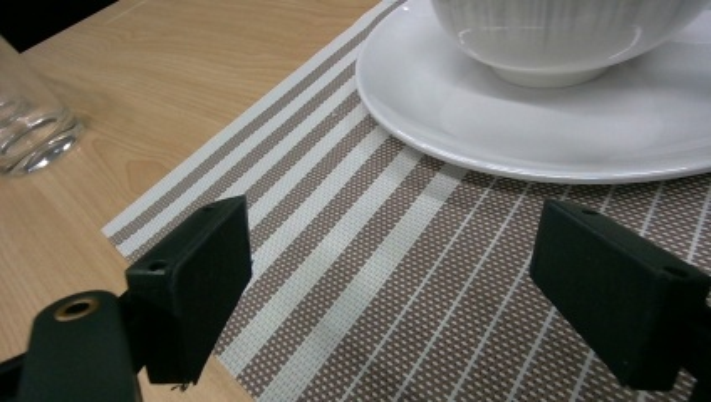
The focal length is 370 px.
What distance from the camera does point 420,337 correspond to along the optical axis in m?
0.117

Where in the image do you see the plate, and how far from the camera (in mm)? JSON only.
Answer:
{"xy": [537, 118], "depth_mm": 163}

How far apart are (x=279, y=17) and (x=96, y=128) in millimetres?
180

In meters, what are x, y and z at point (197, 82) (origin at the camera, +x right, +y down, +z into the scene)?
(-0.124, -0.093, 0.286)

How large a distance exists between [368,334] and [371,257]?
0.030 metres

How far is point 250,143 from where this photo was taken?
0.698ft

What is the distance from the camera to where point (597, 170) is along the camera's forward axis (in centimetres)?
12.3

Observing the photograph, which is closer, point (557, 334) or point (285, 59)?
point (557, 334)

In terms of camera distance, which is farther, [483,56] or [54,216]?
[54,216]

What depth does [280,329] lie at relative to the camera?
0.131 meters

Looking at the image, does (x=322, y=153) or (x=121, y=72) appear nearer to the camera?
(x=322, y=153)

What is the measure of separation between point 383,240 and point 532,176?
59 mm

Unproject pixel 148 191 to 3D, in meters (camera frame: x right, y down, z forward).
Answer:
(-0.118, -0.005, 0.207)

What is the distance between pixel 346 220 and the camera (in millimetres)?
156

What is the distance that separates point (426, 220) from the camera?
14.6 cm

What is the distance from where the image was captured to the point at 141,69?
336 millimetres

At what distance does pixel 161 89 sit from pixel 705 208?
33.7cm

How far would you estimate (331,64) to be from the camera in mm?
251
